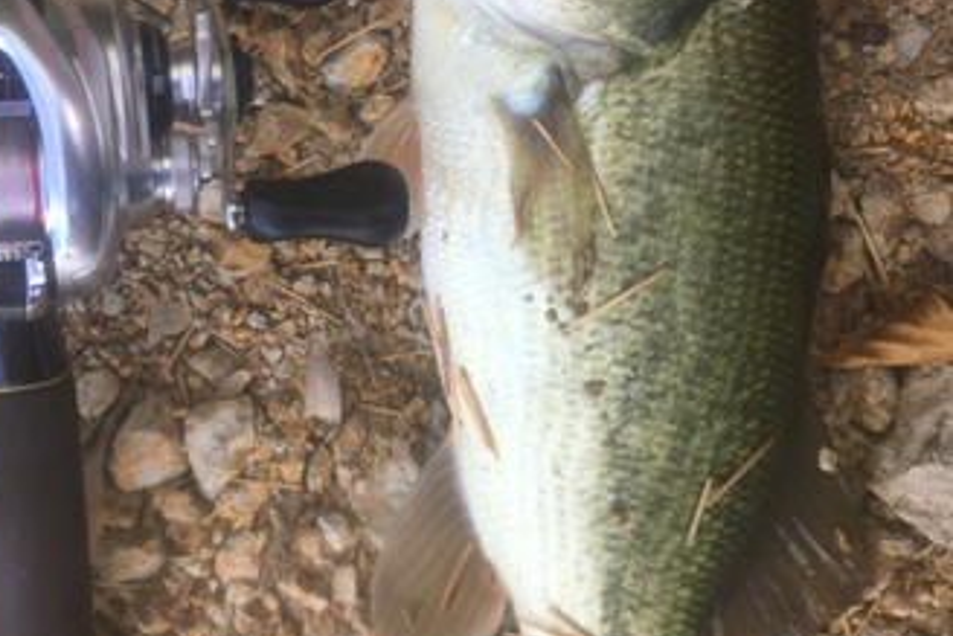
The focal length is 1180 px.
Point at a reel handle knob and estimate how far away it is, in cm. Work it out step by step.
Pixel: (329, 204)
Endpoints: (242, 210), (408, 201)
Size in the image = sqrt((408 - 242)^2 + (210 - 201)^2) = 166 px
Real size: about 3.2 cm
Distance = focal length * real size / size in the image = 1180 * 3.2 / 166 = 22.7 cm
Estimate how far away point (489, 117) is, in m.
0.23
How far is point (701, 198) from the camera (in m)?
0.23
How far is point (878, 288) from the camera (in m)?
0.28
